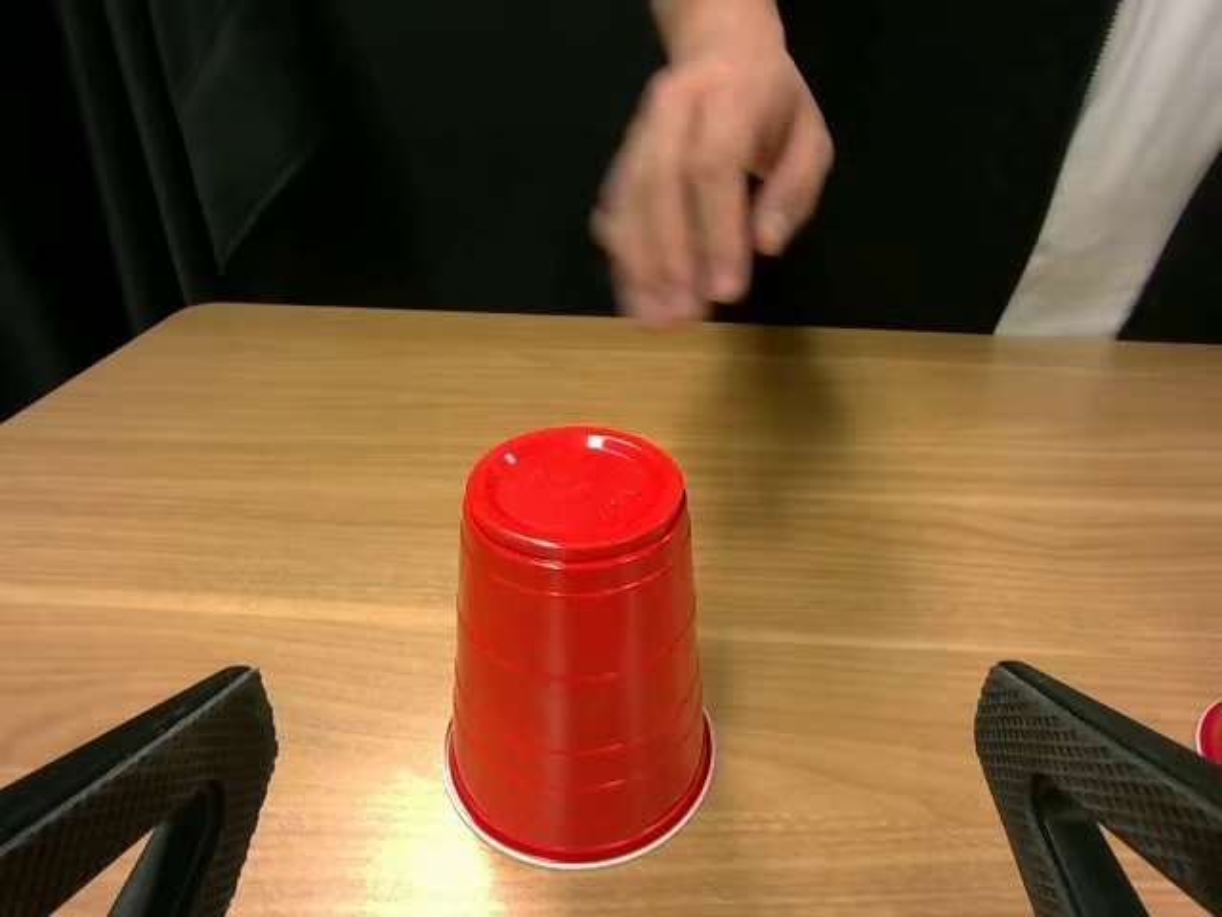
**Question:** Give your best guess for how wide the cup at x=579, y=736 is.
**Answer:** 6.8 cm.

